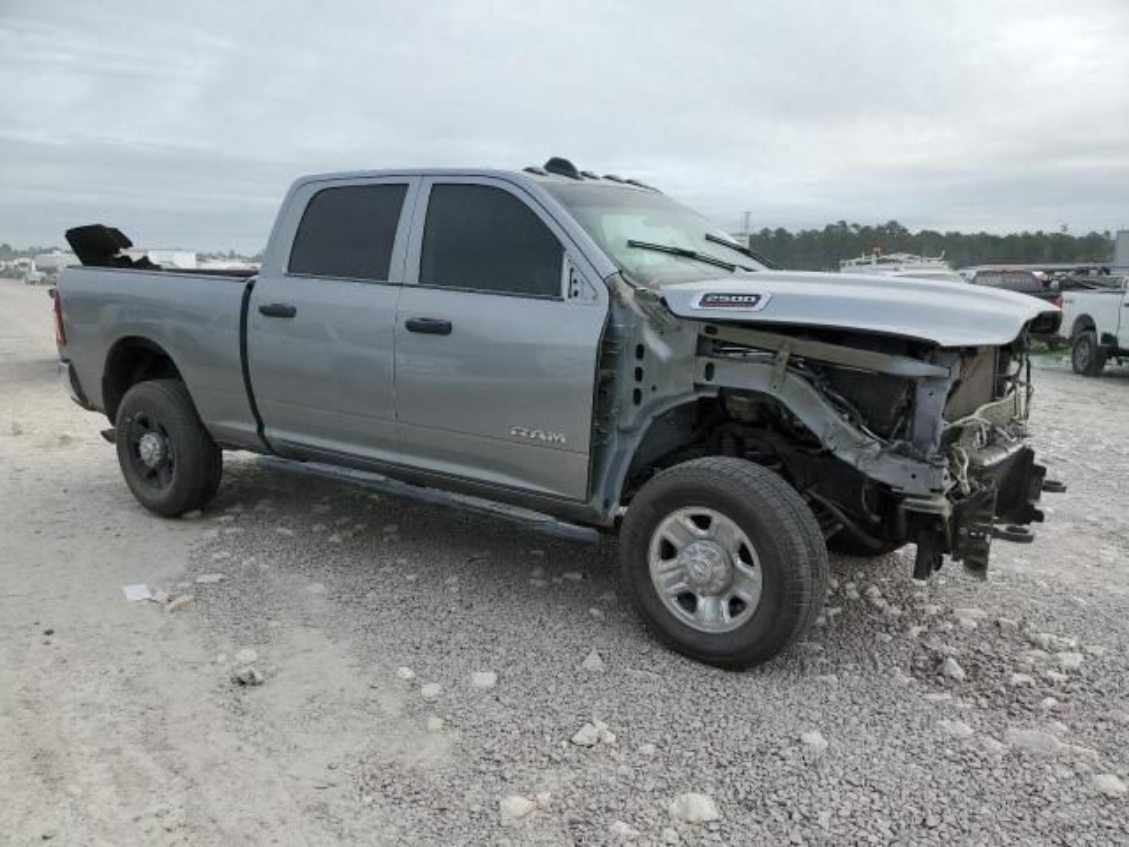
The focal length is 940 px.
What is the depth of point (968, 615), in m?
4.395
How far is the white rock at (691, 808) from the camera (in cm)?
287.9
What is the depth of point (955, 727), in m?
3.359
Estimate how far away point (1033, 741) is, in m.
3.264
